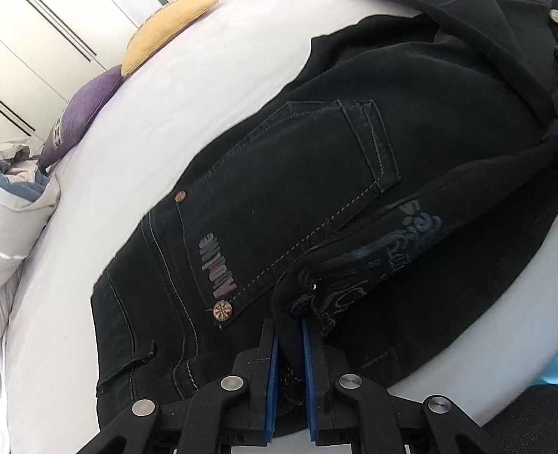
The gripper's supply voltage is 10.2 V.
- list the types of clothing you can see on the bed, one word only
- Pants
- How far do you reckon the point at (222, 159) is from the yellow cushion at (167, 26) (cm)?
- Best guess: 106.6 centimeters.
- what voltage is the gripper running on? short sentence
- The gripper's supply voltage is 10.2 V.
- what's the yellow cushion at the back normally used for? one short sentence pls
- It's normally used for resting or leaning on comfortably.
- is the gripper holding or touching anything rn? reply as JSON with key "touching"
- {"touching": "black fabric"}
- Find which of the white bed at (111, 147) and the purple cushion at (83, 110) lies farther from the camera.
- The purple cushion, it's more distant.
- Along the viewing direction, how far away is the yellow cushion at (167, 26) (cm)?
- Looks like 88.3 centimeters.
